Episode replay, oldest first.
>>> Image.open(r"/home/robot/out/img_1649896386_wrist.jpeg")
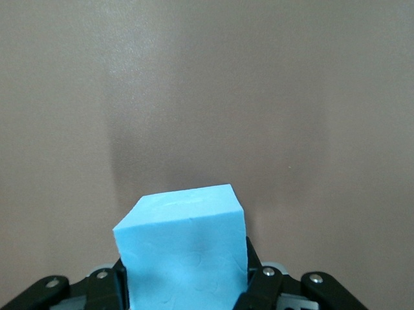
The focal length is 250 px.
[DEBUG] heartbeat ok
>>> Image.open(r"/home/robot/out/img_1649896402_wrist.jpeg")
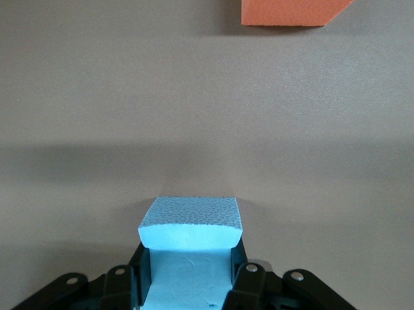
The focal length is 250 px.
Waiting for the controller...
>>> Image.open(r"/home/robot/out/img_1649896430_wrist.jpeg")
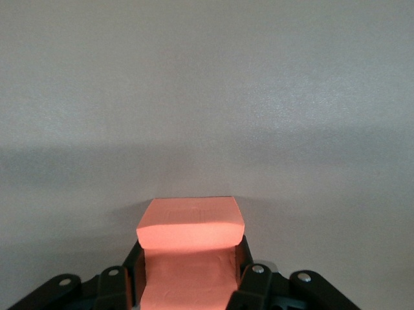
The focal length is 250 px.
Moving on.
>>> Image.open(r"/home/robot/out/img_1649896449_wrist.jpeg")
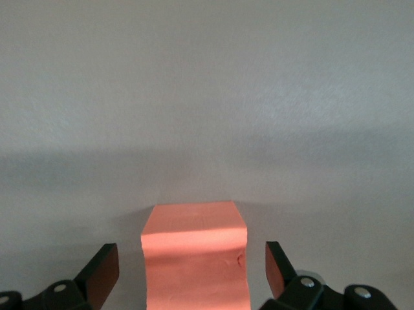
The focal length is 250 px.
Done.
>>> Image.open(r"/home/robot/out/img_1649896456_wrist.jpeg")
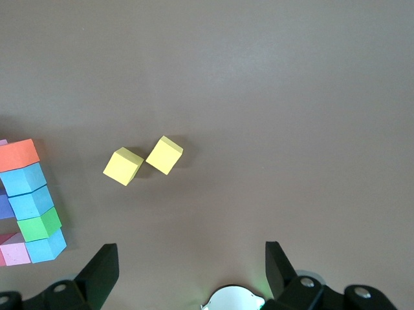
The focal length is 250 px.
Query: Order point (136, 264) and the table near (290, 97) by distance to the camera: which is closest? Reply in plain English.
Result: I'd say the table near (290, 97).
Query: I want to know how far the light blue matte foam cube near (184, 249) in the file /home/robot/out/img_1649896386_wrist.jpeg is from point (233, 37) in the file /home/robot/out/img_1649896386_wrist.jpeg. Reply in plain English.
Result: About 13.6 cm.
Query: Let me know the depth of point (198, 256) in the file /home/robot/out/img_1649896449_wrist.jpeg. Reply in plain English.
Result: About 14.2 cm from the camera.
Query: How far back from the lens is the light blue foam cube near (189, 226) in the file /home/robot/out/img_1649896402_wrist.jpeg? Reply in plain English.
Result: Roughly 13.1 cm from the viewpoint.
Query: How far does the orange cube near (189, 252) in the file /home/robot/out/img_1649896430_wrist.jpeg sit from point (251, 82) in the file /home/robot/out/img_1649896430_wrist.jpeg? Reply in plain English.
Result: approx 13.1 cm
